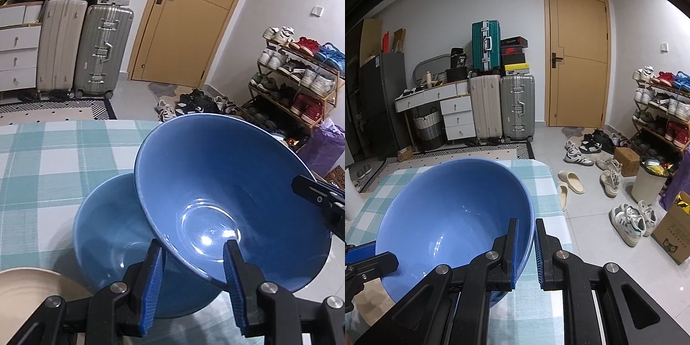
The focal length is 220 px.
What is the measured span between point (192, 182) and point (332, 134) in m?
1.51

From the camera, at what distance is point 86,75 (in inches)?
67.12

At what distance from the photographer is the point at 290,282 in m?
0.13

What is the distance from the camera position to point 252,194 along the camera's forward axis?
20.2cm

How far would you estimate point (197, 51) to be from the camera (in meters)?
2.72

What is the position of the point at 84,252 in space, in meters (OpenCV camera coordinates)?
(-0.109, 0.095, 0.241)

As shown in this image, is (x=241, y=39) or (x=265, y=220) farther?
(x=241, y=39)

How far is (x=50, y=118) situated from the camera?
1.44 m

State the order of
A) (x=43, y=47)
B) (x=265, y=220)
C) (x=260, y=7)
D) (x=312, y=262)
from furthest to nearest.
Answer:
(x=260, y=7) > (x=43, y=47) > (x=265, y=220) > (x=312, y=262)

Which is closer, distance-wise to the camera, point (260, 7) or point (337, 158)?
point (337, 158)

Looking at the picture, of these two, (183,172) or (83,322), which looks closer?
(83,322)

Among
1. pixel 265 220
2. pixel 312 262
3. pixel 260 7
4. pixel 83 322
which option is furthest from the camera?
pixel 260 7

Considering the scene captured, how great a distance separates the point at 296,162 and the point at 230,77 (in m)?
2.96

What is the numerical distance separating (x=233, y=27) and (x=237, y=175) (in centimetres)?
324.3

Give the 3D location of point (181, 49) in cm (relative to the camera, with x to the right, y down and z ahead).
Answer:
(8.3, -162.8, 260.4)

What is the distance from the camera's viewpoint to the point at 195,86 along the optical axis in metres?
3.10

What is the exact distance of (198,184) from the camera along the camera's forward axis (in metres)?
0.20

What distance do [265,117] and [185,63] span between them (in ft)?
5.08

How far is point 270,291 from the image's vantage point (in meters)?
0.06

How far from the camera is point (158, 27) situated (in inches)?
89.31

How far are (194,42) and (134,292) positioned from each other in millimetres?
3104

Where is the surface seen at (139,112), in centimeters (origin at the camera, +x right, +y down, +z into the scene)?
(-29.5, -51.7, 186.8)

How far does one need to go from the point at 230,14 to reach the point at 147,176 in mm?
3236
